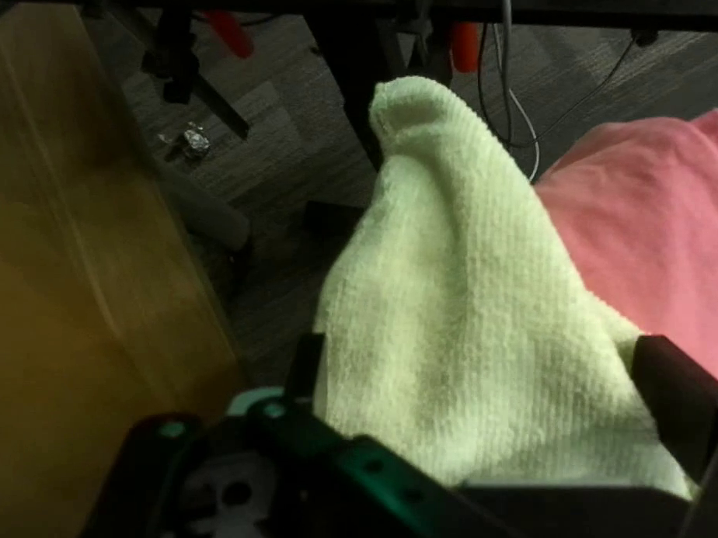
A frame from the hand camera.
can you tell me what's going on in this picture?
a gripper is by a pale yellow-green ribbed cloth, with a pink cloth to the right, a wooden surface on the left, and cables and dark stands over a grey floor behind.
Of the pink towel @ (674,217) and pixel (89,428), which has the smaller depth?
pink towel @ (674,217)
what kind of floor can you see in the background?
dark grey, patterned, looks like carpet
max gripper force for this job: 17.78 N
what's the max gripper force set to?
17.78 N
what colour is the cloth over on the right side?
pink
